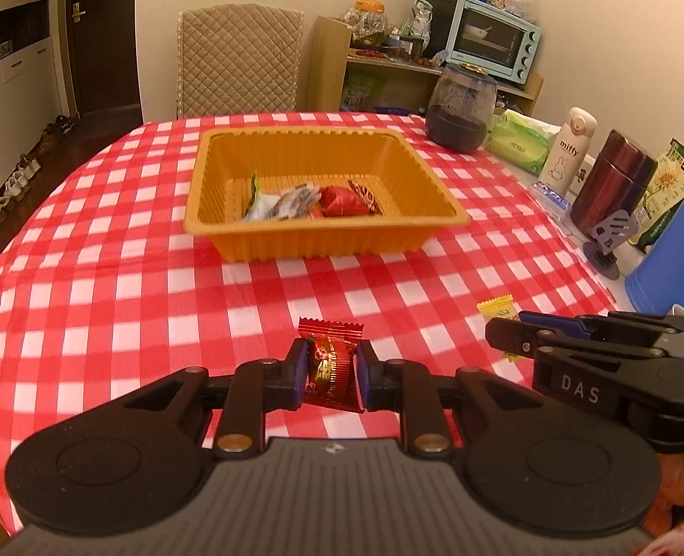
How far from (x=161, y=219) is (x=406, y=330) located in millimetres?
296

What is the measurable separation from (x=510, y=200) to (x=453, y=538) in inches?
21.93

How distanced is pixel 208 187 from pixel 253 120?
31.0cm

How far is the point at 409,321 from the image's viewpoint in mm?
311

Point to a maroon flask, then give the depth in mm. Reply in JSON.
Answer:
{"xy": [613, 183], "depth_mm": 419}

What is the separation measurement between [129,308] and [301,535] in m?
0.295

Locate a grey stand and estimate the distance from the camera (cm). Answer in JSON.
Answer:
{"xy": [606, 246], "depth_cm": 40.4}

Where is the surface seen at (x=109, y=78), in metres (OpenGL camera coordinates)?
(-2.009, 1.708, -1.997)

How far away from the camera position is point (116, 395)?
0.694ft

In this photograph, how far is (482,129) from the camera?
556 millimetres

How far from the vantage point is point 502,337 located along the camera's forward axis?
0.182 meters

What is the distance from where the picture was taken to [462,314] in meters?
0.325

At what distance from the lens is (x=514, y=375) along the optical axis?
0.283 metres

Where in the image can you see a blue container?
[667,268]

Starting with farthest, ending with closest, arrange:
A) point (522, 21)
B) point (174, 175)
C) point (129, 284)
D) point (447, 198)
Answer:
point (522, 21) → point (174, 175) → point (447, 198) → point (129, 284)

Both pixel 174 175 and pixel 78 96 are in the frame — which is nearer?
pixel 174 175

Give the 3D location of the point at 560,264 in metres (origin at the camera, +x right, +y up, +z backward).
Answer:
(0.316, 0.016, -0.411)

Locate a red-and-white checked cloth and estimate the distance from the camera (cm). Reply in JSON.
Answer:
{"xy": [117, 295], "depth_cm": 27.0}

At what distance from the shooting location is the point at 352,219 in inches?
11.43

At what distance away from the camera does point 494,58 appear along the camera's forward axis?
41.88 inches

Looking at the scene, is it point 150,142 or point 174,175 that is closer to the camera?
point 174,175
